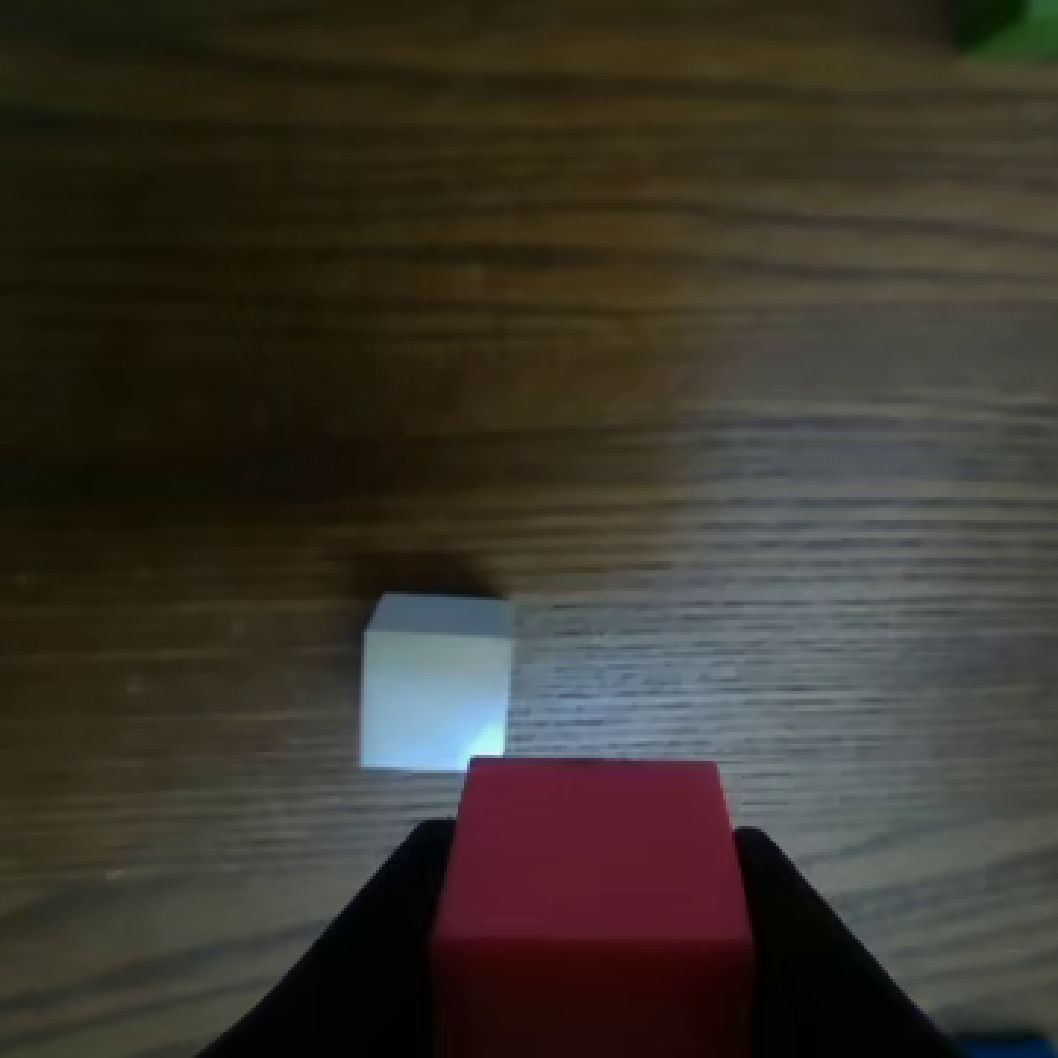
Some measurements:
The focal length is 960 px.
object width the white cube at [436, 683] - 2.7 centimeters.
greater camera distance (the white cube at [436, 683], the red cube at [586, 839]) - The white cube.
